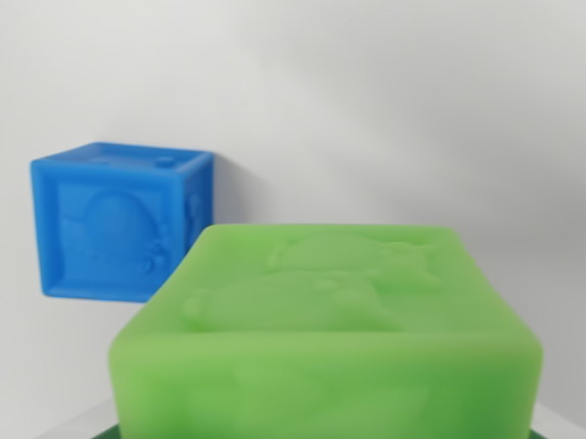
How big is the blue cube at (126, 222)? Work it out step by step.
Actual span ≈ 6.8 cm
Edges: (36, 222), (211, 222)
Span in pixels = 211 - 36 = 175 px
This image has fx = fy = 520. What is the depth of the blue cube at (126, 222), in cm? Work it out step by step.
Depth = focal length · actual span / span in pixels = 520 · 6.8 / 175 = 20.2 cm
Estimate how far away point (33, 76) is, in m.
0.23
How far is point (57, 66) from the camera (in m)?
0.23
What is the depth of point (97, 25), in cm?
22.1
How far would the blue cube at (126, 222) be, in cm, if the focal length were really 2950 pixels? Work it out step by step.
Depth = focal length · actual span / span in pixels = 2950 · 6.8 / 175 = 114.6 cm
